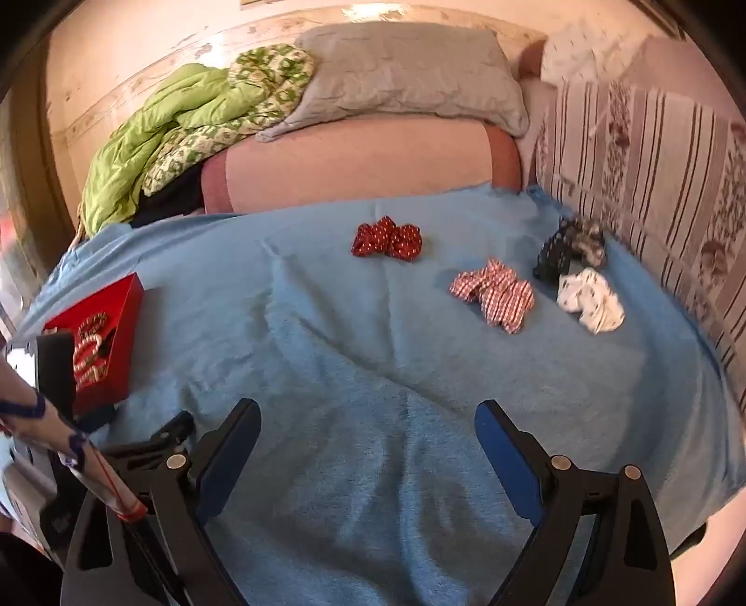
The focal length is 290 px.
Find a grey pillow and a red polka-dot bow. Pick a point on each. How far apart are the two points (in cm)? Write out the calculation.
Grey pillow: at (444, 89), depth ~ 48.8 cm
Red polka-dot bow: at (400, 243), depth ~ 34.5 cm
Difference in the image plane ~ 46.7 cm
Depth difference = 48.8 - 34.5 = 14.3 cm
Distance = sqrt(difference in the image plane**2 + depth difference**2) = sqrt(46.7**2 + 14.3**2) = 48.8 cm
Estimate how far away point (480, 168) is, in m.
0.571
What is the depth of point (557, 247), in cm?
31.6
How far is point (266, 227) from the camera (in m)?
0.483
